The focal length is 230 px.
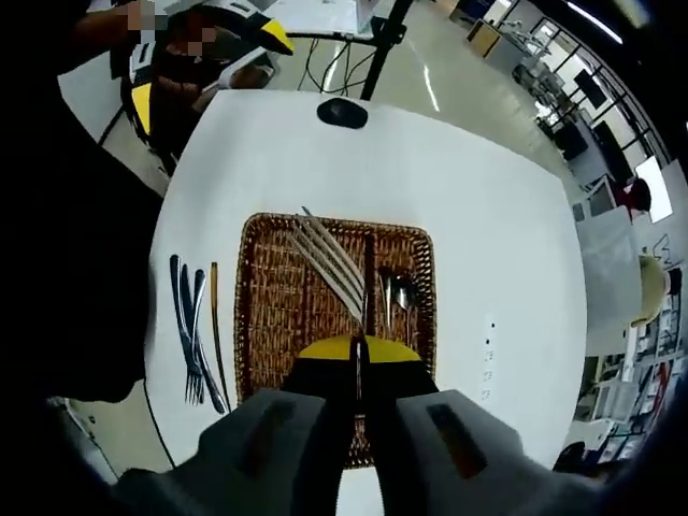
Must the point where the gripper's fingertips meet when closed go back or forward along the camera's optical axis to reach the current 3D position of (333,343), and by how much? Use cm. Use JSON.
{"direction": "back", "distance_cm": 2.8}

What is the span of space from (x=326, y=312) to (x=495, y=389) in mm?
380

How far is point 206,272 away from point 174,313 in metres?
0.09

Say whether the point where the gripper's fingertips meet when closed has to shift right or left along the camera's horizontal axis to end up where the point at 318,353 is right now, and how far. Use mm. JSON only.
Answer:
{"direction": "left", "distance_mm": 27}

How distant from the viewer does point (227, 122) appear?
1.156 feet

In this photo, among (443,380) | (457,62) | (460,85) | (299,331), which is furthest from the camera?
(457,62)

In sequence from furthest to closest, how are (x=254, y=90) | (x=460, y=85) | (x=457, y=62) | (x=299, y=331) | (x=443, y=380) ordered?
(x=457, y=62), (x=460, y=85), (x=254, y=90), (x=443, y=380), (x=299, y=331)

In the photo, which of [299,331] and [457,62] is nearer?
[299,331]

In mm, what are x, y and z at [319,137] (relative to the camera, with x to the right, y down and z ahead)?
(-66, -188, 385)

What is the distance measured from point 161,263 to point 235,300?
0.539 ft

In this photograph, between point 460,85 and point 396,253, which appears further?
point 460,85

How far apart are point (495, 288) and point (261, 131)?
1.772ft

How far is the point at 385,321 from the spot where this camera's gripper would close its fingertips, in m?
0.19

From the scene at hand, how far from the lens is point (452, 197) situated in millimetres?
420

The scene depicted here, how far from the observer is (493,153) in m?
0.52

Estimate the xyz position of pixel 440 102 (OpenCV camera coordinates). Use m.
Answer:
(0.849, -1.374, 1.869)

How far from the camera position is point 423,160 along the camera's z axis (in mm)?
429

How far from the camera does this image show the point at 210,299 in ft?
0.85

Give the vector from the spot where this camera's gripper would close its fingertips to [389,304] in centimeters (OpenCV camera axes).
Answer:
(3.8, 3.9, 18.8)

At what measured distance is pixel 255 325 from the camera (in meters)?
0.26

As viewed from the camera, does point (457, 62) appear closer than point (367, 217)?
No

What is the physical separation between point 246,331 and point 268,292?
0.06 m

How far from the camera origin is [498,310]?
0.37m

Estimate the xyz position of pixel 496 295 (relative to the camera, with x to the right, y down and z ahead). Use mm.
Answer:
(279, 111, 379)

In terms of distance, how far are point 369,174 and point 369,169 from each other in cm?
1.2

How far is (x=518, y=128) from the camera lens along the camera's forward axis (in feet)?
7.29

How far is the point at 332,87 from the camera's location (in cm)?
158.5
